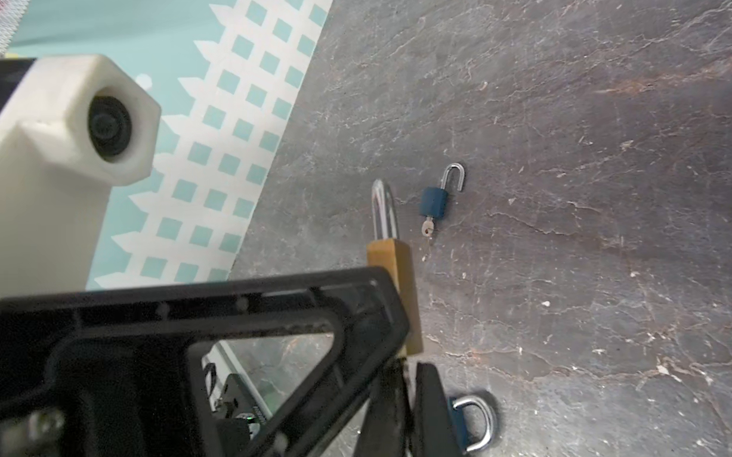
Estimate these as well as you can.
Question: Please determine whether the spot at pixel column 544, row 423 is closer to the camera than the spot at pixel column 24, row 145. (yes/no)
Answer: no

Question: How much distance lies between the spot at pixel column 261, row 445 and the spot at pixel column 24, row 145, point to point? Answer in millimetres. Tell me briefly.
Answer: Best guess: 99 mm.

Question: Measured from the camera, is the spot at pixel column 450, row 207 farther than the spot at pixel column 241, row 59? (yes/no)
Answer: no

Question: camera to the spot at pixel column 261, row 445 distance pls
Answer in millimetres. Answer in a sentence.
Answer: It's 83 mm away.

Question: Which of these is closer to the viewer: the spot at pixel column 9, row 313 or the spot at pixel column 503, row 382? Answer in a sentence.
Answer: The spot at pixel column 9, row 313 is closest.

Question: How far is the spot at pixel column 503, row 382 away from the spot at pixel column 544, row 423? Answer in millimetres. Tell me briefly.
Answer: 34 mm

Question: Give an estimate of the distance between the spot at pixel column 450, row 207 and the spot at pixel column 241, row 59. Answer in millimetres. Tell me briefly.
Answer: roughly 498 mm

